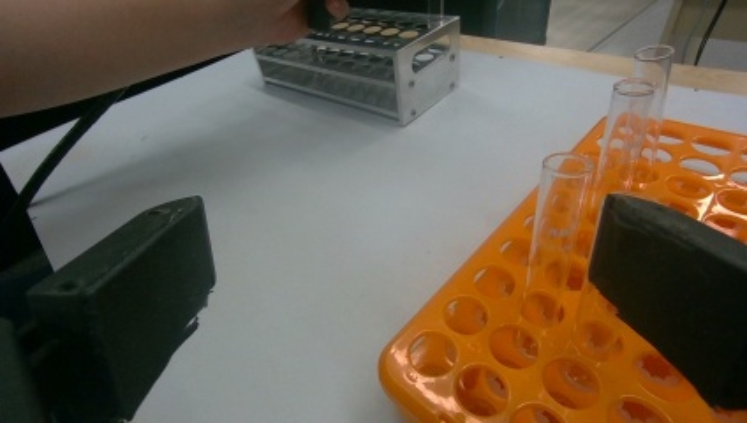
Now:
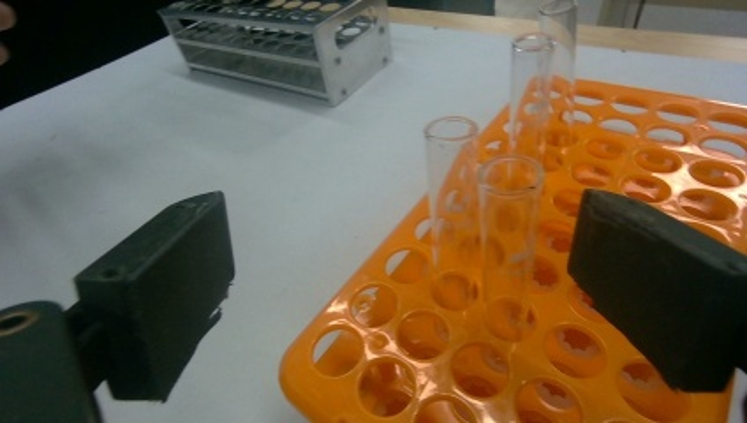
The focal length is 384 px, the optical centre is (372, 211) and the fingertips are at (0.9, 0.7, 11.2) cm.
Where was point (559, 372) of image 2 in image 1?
[649, 394]
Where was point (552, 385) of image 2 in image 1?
[641, 405]
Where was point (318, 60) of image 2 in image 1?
[394, 82]
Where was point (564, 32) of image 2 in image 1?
[661, 77]
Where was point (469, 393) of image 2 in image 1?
[560, 404]
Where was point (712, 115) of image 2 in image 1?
out of view
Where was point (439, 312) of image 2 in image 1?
[528, 328]
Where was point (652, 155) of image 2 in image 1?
[736, 198]
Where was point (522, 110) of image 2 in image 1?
[609, 145]
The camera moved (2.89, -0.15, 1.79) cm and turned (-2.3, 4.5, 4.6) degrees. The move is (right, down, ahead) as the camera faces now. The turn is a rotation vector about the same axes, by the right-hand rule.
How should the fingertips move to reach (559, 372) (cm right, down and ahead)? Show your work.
In image 1: (649, 394)
Lens distortion: small
Without the rotation = (649, 394) rotated by (2.3, -4.5, -4.6) degrees = (614, 347)
Parallax in x = 614 - 559 = 55 px
Pixels from centre = 614 - 372 = 242 px
Depth = (focal length · move right - pixels from centre · move ahead) / parallax = (384 · 2.89 - 242 · 1.79) / 55 = (1109.76 - 433.18) / 55 = 676.58 / 55 = 12.3 cm
Right of the camera = (x - centre x) · depth / focal length = (559 - 372) · 12.3 / 384 = 6.0 cm
Down from the camera = (y - centre y) · depth / focal length = (372 - 211) · 12.3 / 384 = 5.2 cm
Offset = (right, down, depth) - fingertips = (6.0, 5.2, 12.3) - (0.9, 0.7, 11.2) = (5.1, 4.5, 1.1) cm
Between the fingers? no
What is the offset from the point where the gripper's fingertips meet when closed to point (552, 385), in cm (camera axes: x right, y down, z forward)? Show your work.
In image 1: (641, 405)
Lens distortion: small
Without the rotation = (641, 405) rotated by (2.3, -4.5, -4.6) degrees = (607, 358)
Parallax in x = 607 - 552 = 55 px
Pixels from centre = 607 - 372 = 235 px
Depth = (focal length · move right - pixels from centre · move ahead) / parallax = (384 · 2.89 - 235 · 1.79) / 55 = (1109.76 - 420.65) / 55 = 689.11 / 55 = 12.5 cm
Right of the camera = (x - centre x) · depth / focal length = (552 - 372) · 12.5 / 384 = 5.9 cm
Down from the camera = (y - centre y) · depth / focal length = (385 - 211) · 12.5 / 384 = 5.7 cm
Offset = (right, down, depth) - fingertips = (5.9, 5.7, 12.5) - (0.9, 0.7, 11.2) = (5.0, 5.0, 1.3) cm
Between the fingers? no
